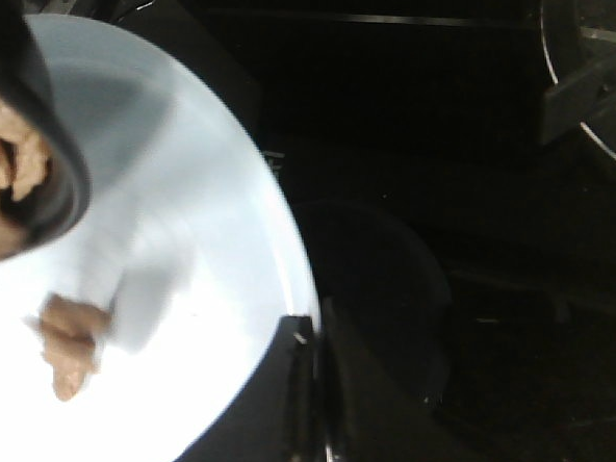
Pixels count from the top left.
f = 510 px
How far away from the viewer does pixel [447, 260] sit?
Pixel [447, 260] is at a depth of 22.0 centimetres.
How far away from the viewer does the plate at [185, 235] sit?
The plate at [185, 235] is at a depth of 14.3 centimetres.
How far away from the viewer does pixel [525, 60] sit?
Pixel [525, 60] is at a depth of 22.1 centimetres.
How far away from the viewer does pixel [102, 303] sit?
Pixel [102, 303] is at a depth of 15.6 centimetres.
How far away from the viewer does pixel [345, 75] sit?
Pixel [345, 75] is at a depth of 25.0 centimetres.
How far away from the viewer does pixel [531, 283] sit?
Pixel [531, 283] is at a depth of 20.7 centimetres.
